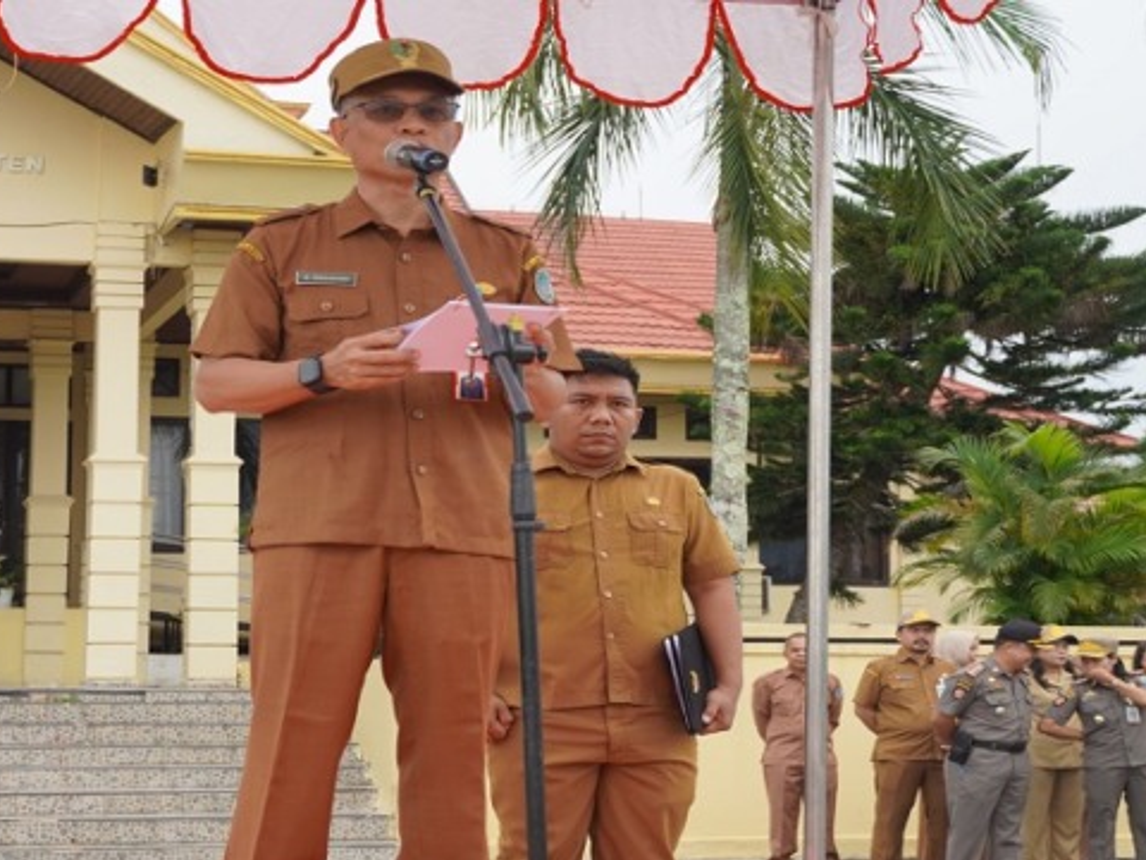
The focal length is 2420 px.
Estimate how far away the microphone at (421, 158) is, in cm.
472.7
